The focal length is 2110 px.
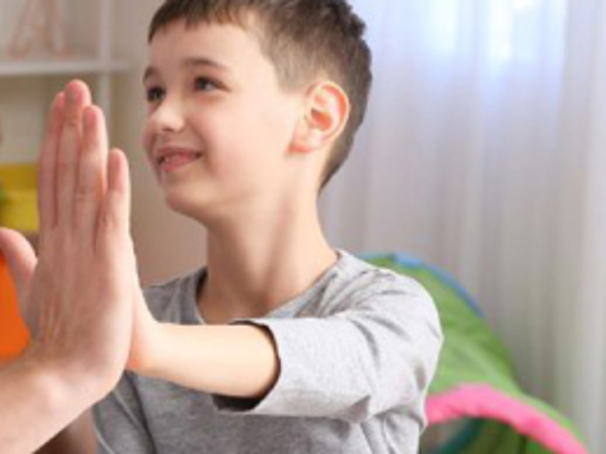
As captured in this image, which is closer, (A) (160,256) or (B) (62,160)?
(B) (62,160)

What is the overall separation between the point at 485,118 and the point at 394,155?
26cm

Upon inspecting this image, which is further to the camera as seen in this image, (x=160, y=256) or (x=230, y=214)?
(x=160, y=256)

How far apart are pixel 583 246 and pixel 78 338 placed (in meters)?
2.67

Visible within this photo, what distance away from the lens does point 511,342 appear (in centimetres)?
431

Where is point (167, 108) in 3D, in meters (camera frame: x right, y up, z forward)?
(-0.13, 0.11, 1.97)

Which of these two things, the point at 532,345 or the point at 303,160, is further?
the point at 532,345

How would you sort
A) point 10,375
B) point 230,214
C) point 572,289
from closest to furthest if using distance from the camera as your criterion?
point 10,375 < point 230,214 < point 572,289

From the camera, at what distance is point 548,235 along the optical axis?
13.7 feet

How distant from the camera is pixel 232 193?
1.97 m

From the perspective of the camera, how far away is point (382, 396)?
70.9 inches

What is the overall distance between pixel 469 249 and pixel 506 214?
13 centimetres

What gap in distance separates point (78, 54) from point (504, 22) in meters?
1.89

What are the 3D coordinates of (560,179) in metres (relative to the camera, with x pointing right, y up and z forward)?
(0.49, 0.09, 4.08)

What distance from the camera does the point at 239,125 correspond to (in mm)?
1977

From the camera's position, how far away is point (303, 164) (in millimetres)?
2041

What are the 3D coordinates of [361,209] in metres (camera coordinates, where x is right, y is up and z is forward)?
(0.13, 0.04, 4.58)

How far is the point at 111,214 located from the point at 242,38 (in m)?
0.67

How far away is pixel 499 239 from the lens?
4303 mm

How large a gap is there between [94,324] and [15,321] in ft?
13.8

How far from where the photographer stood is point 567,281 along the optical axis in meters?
4.04

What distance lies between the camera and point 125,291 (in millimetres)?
1359

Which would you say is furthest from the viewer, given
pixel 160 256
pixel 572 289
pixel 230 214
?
pixel 160 256
